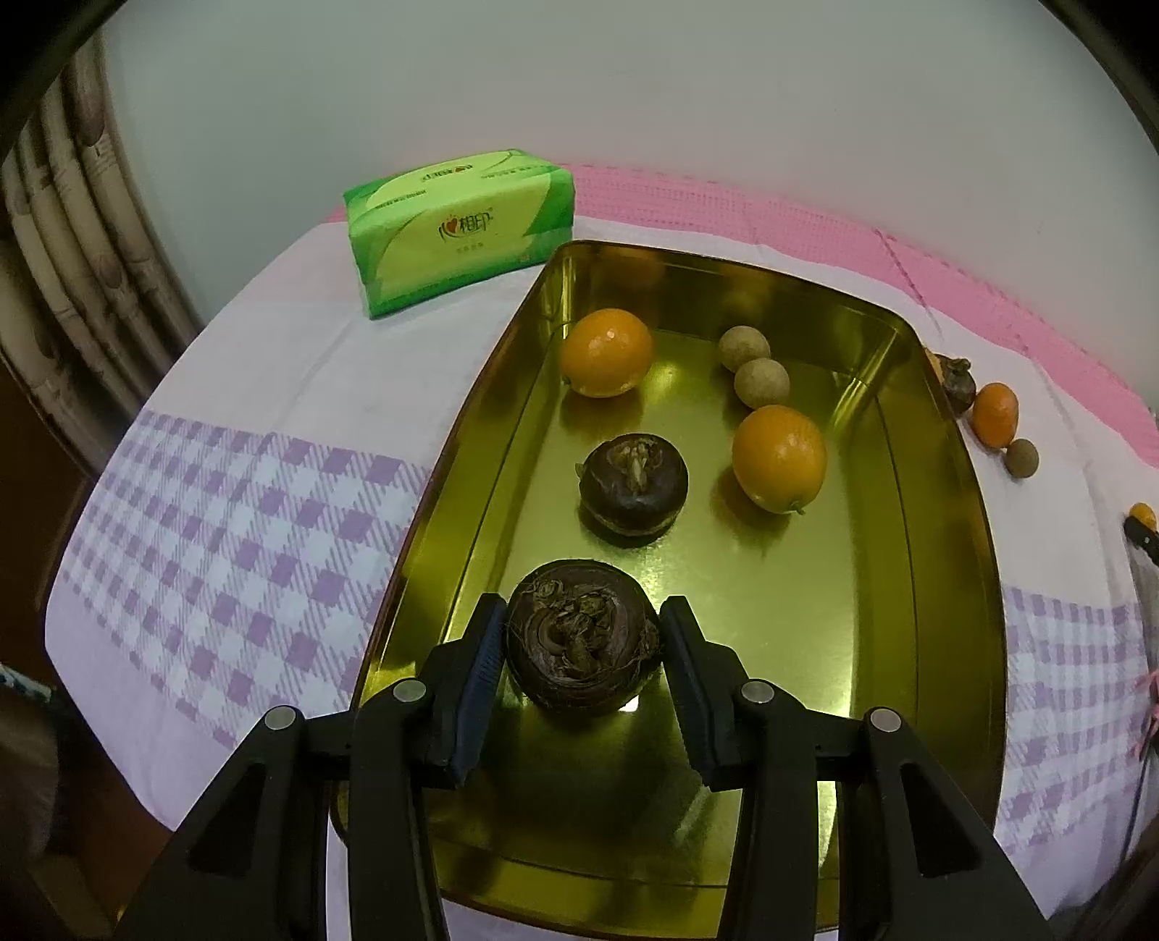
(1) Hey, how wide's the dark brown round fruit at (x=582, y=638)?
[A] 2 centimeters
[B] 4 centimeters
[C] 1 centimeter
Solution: [B] 4 centimeters
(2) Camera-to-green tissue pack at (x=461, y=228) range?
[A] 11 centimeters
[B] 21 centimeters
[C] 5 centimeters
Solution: [B] 21 centimeters
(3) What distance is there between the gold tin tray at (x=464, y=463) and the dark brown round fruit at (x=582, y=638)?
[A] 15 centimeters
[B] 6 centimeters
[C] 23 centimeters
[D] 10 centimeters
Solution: [B] 6 centimeters
